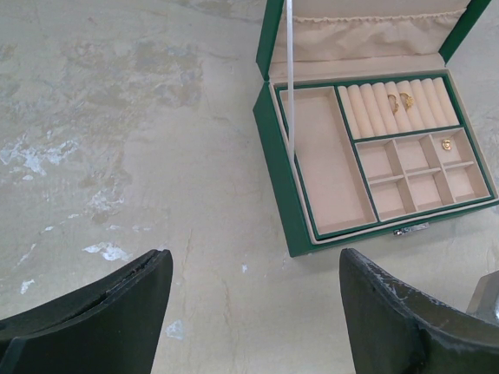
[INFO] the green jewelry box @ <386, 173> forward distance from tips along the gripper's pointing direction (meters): 0.200
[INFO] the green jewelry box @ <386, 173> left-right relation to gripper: right
